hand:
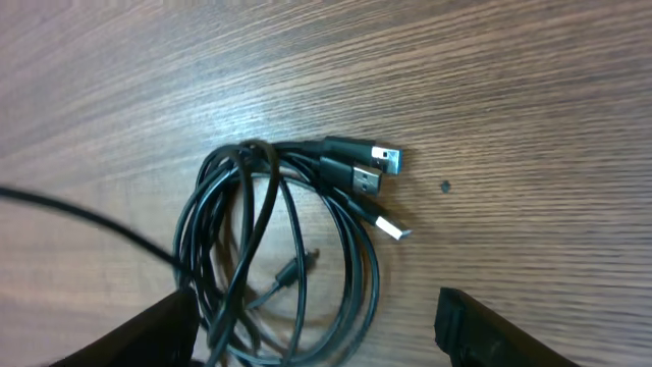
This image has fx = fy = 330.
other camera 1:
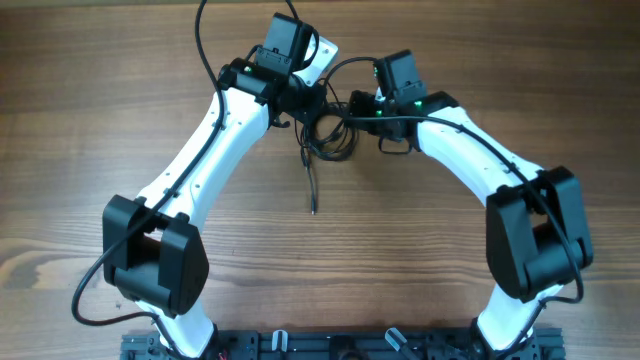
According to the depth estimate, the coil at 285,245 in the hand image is 182 millimetres from the camera.
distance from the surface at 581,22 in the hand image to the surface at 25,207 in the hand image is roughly 409 millimetres
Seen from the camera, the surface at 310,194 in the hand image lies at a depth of 174 millimetres.
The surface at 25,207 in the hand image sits 293 millimetres from the camera.
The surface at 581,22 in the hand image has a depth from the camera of 124 millimetres.
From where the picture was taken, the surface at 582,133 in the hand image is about 125 millimetres away.
